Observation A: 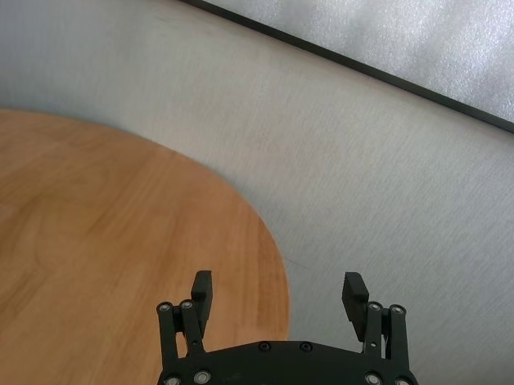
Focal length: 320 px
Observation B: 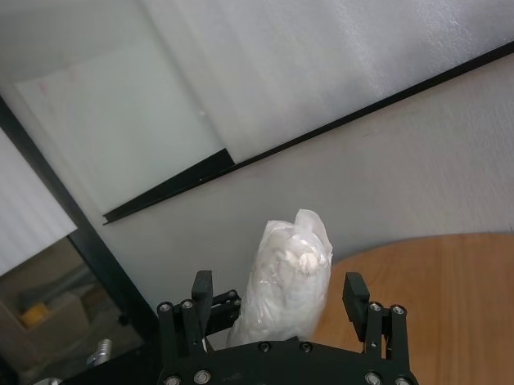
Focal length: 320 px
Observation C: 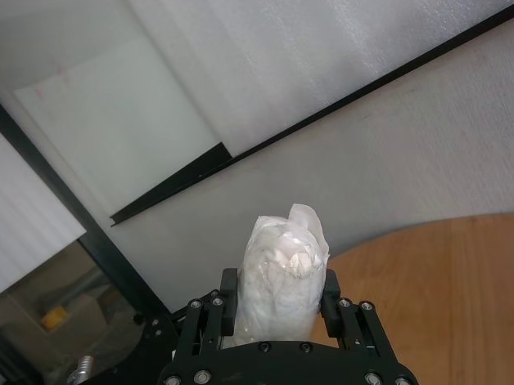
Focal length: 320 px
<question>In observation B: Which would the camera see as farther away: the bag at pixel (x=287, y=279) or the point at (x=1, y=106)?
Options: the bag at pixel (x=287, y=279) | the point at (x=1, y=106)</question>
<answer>the point at (x=1, y=106)</answer>
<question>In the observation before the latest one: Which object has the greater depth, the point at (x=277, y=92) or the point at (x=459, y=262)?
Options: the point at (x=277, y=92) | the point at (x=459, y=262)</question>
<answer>the point at (x=277, y=92)</answer>
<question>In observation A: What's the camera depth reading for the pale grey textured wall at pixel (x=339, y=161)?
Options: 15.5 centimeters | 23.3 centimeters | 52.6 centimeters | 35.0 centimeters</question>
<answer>52.6 centimeters</answer>
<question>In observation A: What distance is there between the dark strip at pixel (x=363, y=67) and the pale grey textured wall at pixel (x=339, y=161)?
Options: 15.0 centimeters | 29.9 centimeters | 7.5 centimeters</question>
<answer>15.0 centimeters</answer>
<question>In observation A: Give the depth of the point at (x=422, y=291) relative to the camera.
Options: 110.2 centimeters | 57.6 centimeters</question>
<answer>57.6 centimeters</answer>
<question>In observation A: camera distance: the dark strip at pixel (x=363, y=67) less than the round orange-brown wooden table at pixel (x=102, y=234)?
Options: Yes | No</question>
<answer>No</answer>
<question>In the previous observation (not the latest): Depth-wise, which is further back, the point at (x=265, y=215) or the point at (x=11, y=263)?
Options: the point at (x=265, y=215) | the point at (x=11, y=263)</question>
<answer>the point at (x=11, y=263)</answer>
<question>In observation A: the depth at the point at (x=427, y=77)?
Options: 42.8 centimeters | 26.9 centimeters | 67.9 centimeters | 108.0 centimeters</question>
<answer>42.8 centimeters</answer>
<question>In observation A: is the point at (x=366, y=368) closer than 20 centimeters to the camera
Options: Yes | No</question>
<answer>Yes</answer>
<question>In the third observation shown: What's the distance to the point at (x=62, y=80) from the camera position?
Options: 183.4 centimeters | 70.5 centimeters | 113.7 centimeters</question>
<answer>113.7 centimeters</answer>
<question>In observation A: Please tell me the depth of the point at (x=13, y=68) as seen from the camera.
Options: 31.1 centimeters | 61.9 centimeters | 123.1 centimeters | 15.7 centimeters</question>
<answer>61.9 centimeters</answer>
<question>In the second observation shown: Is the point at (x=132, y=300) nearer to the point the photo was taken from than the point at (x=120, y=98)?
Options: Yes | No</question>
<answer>No</answer>
